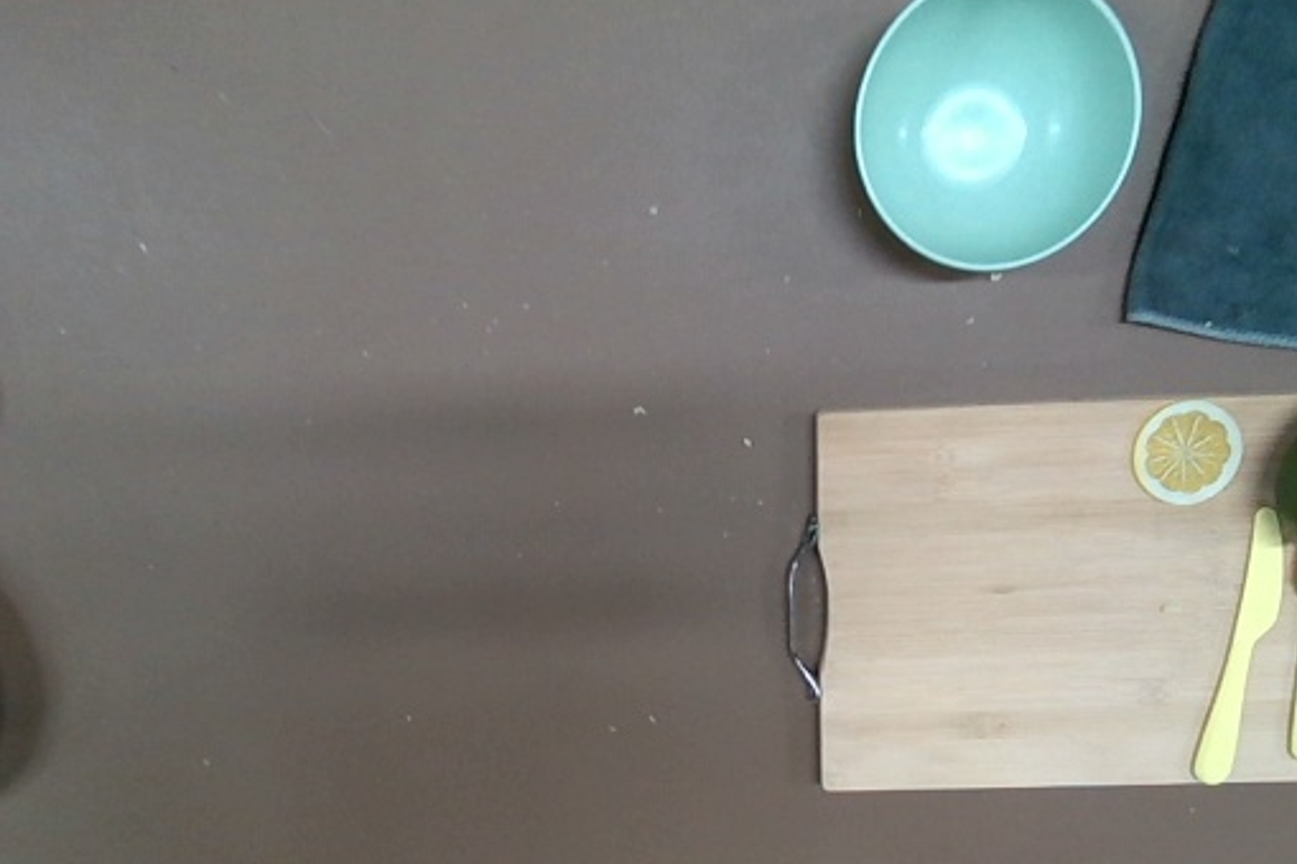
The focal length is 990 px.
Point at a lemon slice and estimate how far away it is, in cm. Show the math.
Position in the image: (1188, 449)
Edges: (1135, 452), (1242, 452)
Span in the image = 1242 - 1135 = 107 px
Real span: about 5.9 cm
Distance from the camera = focal length * real span / span in the image = 990 * 5.9 / 107 = 54.6 cm
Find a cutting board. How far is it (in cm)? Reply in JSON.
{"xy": [1030, 615], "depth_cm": 58.0}
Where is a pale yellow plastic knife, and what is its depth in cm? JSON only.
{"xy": [1262, 584], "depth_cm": 56.5}
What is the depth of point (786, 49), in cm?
50.1
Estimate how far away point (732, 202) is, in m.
0.53
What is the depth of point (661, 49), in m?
0.50
